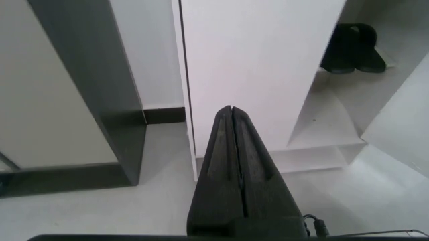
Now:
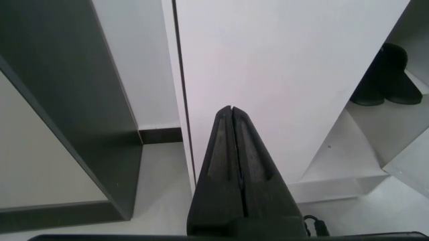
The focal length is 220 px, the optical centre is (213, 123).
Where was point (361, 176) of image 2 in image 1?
[342, 144]
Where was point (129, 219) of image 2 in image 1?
[135, 185]
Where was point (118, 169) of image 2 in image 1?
[127, 138]
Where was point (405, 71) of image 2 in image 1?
[375, 47]
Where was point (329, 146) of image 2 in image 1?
[314, 120]
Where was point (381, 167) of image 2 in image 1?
[359, 136]
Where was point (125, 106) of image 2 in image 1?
[131, 85]
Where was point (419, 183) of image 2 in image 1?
[390, 146]
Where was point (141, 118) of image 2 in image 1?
[146, 98]
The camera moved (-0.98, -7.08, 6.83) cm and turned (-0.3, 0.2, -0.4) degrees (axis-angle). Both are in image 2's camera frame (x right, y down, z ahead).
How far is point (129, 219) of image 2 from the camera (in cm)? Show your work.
Match in image 1: (135, 185)
Lens distortion: small
Without the rotation = (135, 185) rotated by (0.3, -0.2, 0.4) degrees = (134, 183)
Shift in y = 183 - 219 = -36 px
Pixels from centre = 183 - 123 = 60 px
Depth = (focal length · move down - pixels from centre · move ahead) / shift = (220 · (-7.08) - 60 · 6.83) / (-36) = (-1557.6 - 409.8) / (-36) = -1967.4 / (-36) = 54.7 cm
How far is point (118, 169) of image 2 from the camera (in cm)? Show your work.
Match in image 1: (127, 138)
Lens distortion: small
Without the rotation = (127, 138) rotated by (0.3, -0.2, 0.4) degrees = (126, 136)
Shift in y = 136 - 169 = -33 px
Pixels from centre = 136 - 123 = 13 px
Depth = (focal length · move down - pixels from centre · move ahead) / shift = (220 · (-7.08) - 13 · 6.83) / (-33) = (-1557.6 - 88.79) / (-33) = -1646.39 / (-33) = 49.9 cm
